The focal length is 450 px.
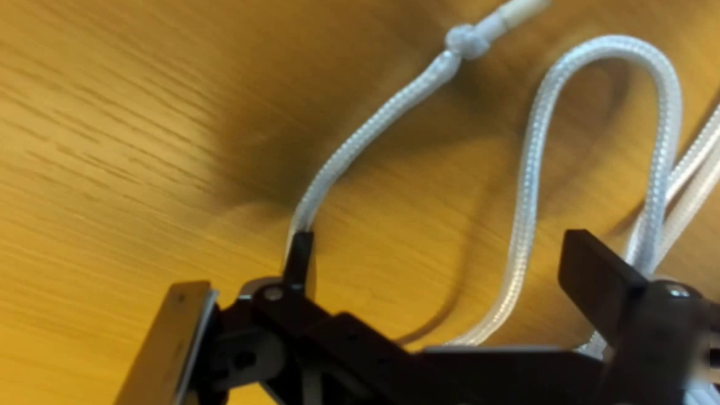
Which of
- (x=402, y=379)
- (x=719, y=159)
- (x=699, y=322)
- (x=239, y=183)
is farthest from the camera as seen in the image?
(x=719, y=159)

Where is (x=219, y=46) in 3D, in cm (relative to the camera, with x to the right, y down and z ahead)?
(-3.8, -4.2, 12.2)

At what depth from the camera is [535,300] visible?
197mm

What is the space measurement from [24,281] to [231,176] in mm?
79

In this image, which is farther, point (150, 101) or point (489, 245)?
point (489, 245)

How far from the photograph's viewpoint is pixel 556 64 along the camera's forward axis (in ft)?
0.458

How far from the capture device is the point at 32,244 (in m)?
0.144

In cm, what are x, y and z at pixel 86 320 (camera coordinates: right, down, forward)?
(-9.8, 4.2, 16.3)

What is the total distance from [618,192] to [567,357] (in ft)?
0.335

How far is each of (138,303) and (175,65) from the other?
8.9cm

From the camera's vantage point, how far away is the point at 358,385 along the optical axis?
81mm

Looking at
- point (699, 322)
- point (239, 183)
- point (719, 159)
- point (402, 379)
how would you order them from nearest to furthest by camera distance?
point (402, 379) → point (699, 322) → point (239, 183) → point (719, 159)

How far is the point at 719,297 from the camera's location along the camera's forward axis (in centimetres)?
21.9

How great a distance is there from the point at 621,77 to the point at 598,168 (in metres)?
0.033

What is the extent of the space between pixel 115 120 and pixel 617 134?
16.2 cm

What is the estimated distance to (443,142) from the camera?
148 millimetres

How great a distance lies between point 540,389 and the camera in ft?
0.279

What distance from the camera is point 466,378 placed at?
0.086 metres

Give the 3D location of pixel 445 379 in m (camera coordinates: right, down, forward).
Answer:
(0.014, 0.030, 0.076)

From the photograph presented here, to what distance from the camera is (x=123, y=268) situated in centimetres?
15.4

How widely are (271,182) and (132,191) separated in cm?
4.2

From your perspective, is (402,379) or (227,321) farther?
(227,321)

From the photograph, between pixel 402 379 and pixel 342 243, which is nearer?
pixel 402 379
